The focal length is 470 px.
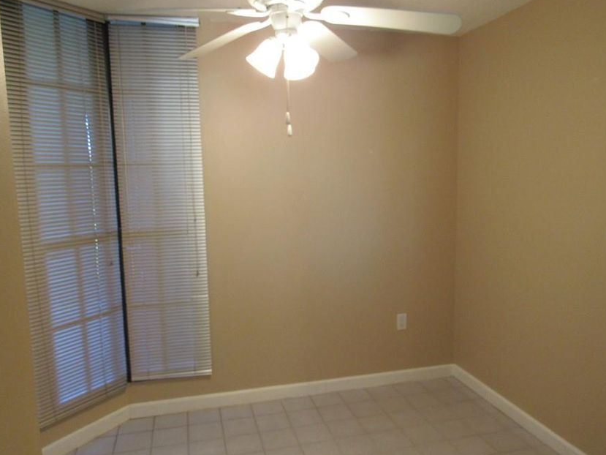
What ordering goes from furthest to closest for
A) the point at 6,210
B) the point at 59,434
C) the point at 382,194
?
the point at 382,194 → the point at 59,434 → the point at 6,210

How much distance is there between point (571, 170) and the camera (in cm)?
220

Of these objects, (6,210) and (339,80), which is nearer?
(6,210)

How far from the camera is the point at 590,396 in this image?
2.15 metres

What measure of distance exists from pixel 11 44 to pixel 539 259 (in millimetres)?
2810

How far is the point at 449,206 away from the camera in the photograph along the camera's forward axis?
3168mm

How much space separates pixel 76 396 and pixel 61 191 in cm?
111

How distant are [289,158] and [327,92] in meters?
0.47

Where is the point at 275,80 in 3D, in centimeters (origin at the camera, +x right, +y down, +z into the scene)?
(-16, -88, 283)

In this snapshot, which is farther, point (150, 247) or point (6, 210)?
point (150, 247)

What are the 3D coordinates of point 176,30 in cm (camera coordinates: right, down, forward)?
(-71, -110, 268)

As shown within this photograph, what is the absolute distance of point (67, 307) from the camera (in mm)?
2501

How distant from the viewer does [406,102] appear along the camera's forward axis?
3.02 meters

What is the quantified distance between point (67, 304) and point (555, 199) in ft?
8.42

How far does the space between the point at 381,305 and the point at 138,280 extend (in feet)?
5.10

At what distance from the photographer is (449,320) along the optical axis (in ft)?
10.8

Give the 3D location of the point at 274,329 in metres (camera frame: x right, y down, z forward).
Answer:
(-0.18, 0.66, 3.01)

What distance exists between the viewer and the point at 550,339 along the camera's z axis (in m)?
2.38

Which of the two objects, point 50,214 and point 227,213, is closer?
point 50,214

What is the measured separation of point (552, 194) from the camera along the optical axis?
2.32m

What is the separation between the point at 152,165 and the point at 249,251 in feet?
2.47

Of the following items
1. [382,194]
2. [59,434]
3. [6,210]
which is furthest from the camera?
[382,194]

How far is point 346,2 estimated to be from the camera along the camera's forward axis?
2.35 metres
